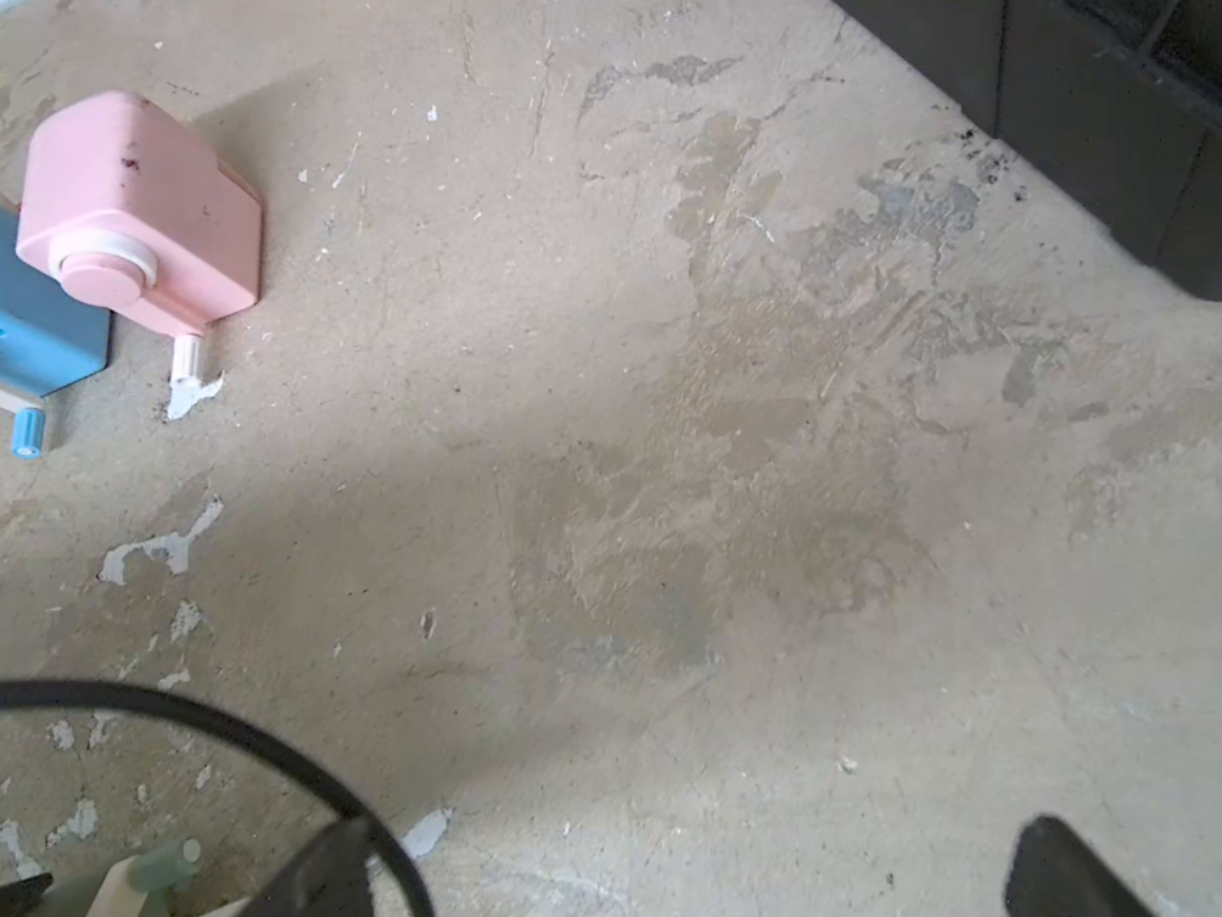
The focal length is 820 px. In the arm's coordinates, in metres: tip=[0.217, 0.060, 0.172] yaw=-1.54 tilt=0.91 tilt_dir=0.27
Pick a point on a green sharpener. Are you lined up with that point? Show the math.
Green sharpener: at (155, 873)
Going straight down, the gripper lands at: (845, 818)
Offset right in the image ≈ -0.233 m
Offset up in the image ≈ -0.021 m
Image right, in the arm's axes = (cos(yaw), sin(yaw)) = (cos(-1.54), sin(-1.54)) = (0.031, -1.000)
Image up, in the arm's axes = (-sin(yaw), cos(yaw)) = (1.000, 0.031)
Move = offset right · image right + offset up · image up = -0.233 · (0.031, -1.000) + (-0.021) · (1.000, 0.031) = (-0.028, 0.232) m
New position = tip + move = (0.217, 0.060) + (-0.028, 0.232) = (0.189, 0.292) m
Length of the move = √((-0.028)² + 0.232²) = 0.234 m
Lined up (within 0.02 m)? 0.234 ≥ 0.02, so no
